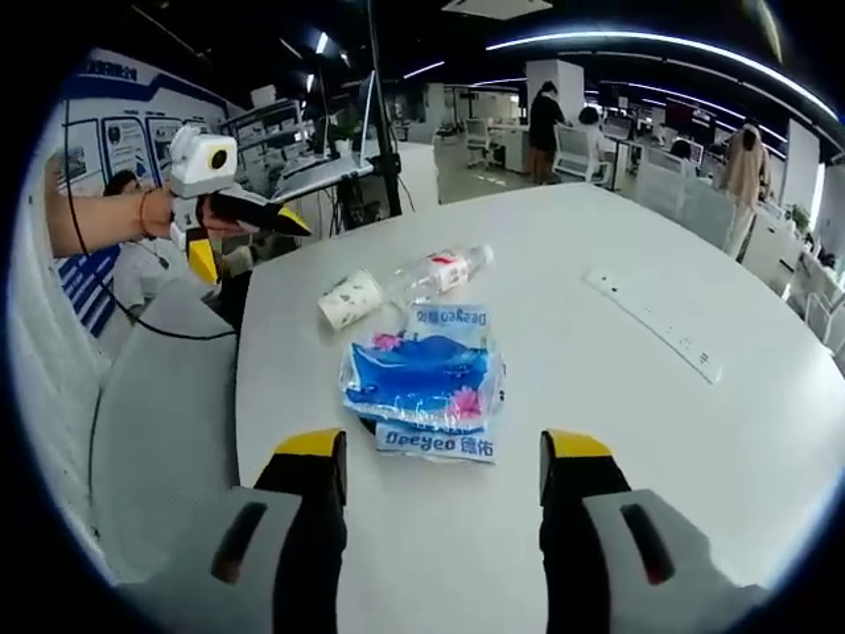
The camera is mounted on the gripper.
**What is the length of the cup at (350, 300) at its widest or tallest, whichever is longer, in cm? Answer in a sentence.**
Measured along its longest side, the cup at (350, 300) is about 8.5 centimeters.

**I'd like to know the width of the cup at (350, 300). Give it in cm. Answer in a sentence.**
To fit around the cup at (350, 300), the fingers should spread 5.9 centimeters.

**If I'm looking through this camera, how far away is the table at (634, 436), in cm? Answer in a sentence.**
The camera sees the table at (634, 436) at a depth of 21.8 centimeters.

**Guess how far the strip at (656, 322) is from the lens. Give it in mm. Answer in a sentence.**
The distance from the camera to the strip at (656, 322) is 335 millimeters.

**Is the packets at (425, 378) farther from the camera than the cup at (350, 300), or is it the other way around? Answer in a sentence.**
Between the packets at (425, 378) and the cup at (350, 300), the greater distance from the camera belongs to the cup.

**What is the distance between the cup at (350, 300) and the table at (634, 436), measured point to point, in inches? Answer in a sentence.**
distance from the cup at (350, 300) to the table at (634, 436) is roughly 15.2 inches

